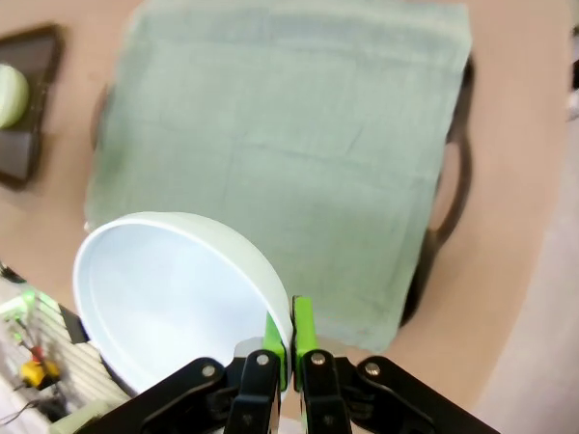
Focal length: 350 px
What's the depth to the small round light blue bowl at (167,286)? 15.6 centimeters
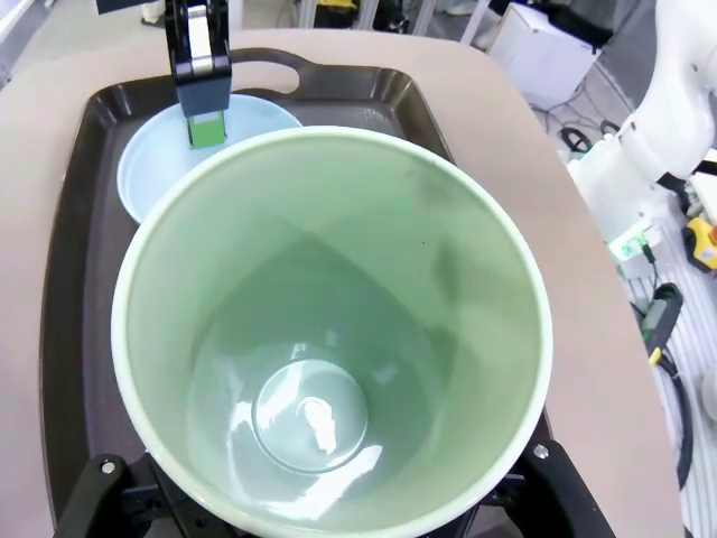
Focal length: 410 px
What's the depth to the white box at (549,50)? 152.6 centimeters
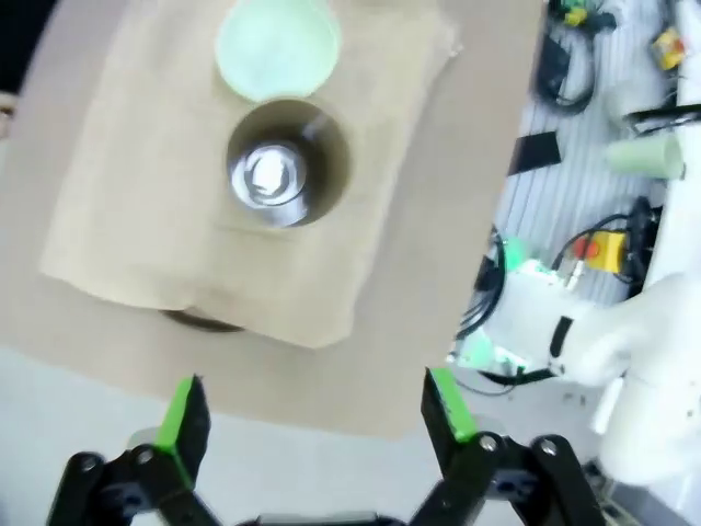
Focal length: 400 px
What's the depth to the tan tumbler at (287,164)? 24.5 centimeters
